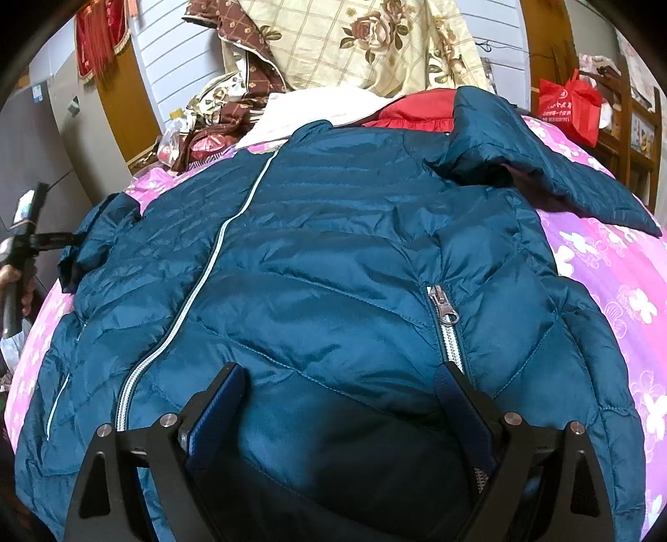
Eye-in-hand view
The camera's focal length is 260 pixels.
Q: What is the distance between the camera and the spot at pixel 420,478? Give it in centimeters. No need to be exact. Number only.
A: 7
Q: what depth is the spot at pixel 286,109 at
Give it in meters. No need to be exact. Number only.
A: 0.55
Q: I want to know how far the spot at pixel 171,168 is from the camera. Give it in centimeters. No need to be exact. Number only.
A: 71
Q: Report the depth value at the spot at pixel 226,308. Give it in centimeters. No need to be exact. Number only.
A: 14
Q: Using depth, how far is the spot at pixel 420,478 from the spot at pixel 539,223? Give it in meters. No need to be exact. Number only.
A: 0.19
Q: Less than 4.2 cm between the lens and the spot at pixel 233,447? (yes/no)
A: No.
